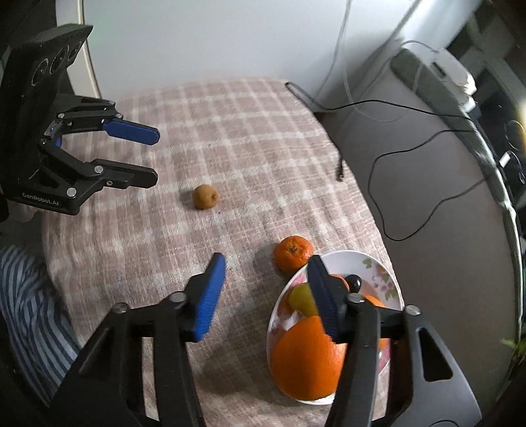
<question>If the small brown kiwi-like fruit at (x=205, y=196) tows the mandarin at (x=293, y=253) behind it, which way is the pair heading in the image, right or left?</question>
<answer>Left.</answer>
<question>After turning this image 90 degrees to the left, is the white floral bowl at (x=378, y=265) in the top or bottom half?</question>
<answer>Top.</answer>
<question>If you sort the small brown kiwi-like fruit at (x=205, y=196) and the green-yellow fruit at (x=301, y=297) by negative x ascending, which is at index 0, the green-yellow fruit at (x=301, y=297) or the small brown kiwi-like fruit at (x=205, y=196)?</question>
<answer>The green-yellow fruit.</answer>
